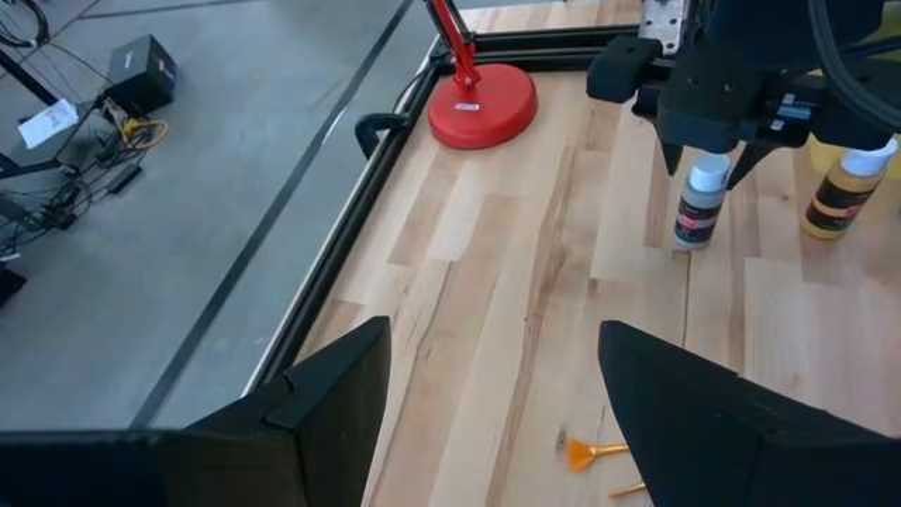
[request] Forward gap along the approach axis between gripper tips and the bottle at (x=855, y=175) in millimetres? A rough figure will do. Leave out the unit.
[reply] 251
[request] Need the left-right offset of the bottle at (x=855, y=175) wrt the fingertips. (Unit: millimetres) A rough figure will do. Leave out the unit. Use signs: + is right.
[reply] +296
